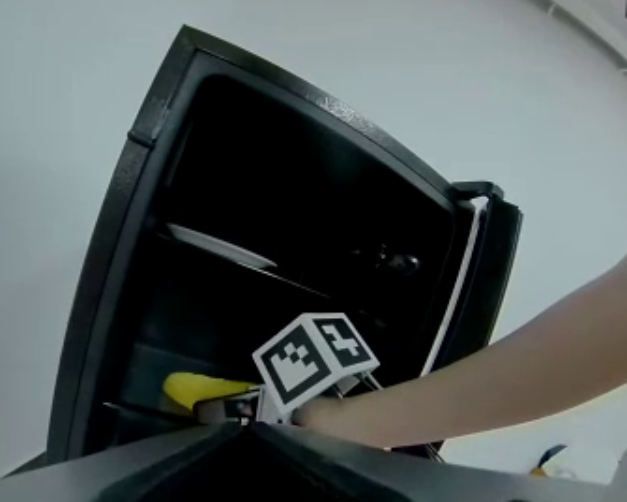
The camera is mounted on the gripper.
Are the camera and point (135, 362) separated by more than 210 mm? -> yes
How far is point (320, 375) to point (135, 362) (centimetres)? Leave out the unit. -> 40.0
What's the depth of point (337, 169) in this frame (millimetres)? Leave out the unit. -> 307
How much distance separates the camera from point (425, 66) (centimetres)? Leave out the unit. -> 84.1
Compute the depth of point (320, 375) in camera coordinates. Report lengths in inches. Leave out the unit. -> 8.5
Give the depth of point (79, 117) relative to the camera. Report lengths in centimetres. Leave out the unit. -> 43.0
